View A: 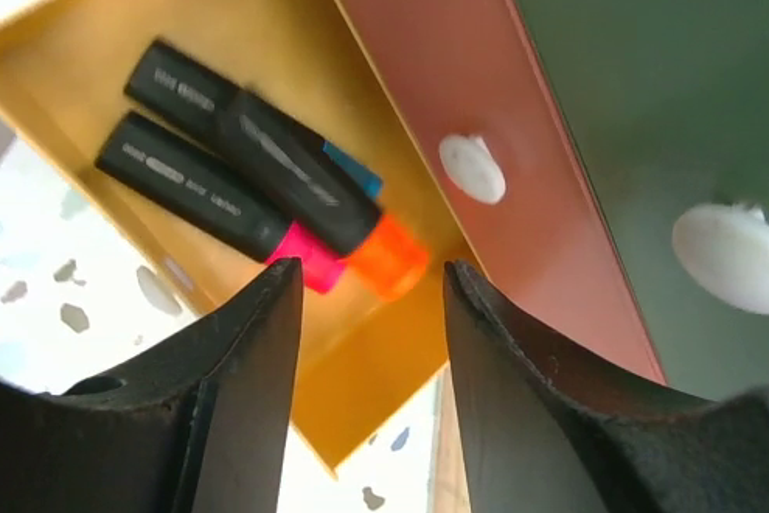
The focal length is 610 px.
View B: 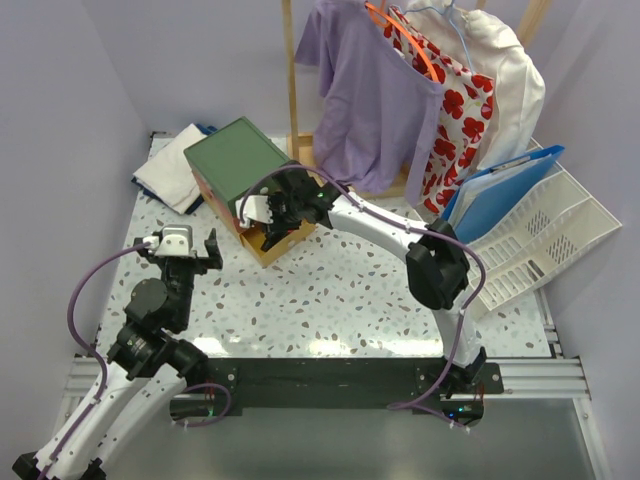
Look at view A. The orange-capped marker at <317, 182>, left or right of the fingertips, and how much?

About 2.0 cm to the left.

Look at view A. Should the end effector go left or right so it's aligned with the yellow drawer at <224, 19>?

Left for the yellow drawer at <224, 19>.

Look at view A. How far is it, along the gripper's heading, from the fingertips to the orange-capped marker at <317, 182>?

That'd be 6.9 cm.

